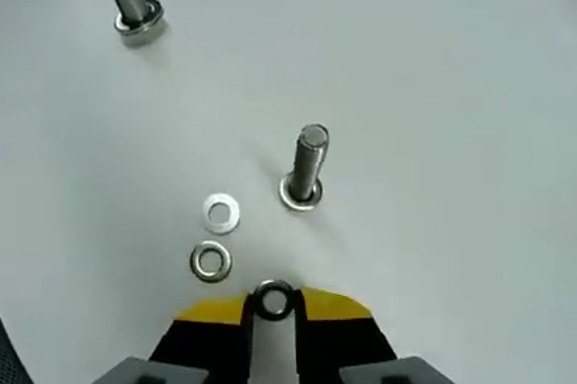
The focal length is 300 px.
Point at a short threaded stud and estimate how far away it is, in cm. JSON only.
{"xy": [306, 166], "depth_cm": 10.2}
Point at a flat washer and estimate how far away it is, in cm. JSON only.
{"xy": [222, 212], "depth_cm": 14.0}
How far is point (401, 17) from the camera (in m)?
0.19
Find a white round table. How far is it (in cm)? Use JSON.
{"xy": [464, 64], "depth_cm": 17.5}
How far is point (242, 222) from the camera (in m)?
0.14
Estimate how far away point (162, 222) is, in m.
0.14
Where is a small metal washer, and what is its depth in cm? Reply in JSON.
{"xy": [274, 300], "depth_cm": 12.3}
